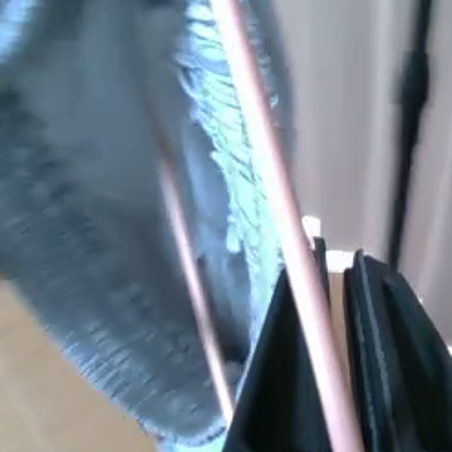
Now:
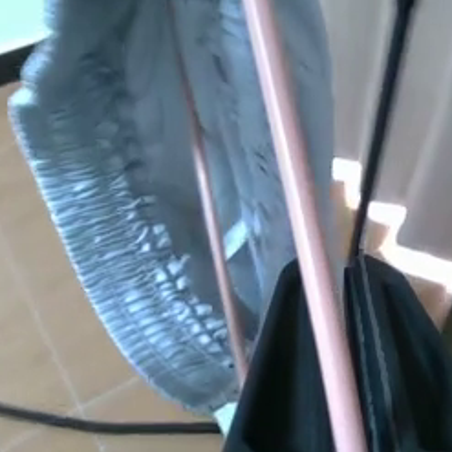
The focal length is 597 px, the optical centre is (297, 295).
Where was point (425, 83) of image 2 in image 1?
[424, 189]
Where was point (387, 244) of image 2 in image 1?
hidden
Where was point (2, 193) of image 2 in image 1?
[5, 331]
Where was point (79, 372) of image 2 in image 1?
out of view
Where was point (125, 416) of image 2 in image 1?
out of view
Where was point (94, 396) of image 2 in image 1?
out of view
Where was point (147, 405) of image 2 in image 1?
out of view
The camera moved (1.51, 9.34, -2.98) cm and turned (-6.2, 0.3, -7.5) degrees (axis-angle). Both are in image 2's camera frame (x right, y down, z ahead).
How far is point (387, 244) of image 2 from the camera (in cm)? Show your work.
Same point in image 1: hidden, so can't triangulate
Depth by eye ≈ 125.0 cm
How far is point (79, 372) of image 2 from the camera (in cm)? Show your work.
Same point in image 1: out of view, so can't triangulate
Depth by eye ≈ 120.2 cm
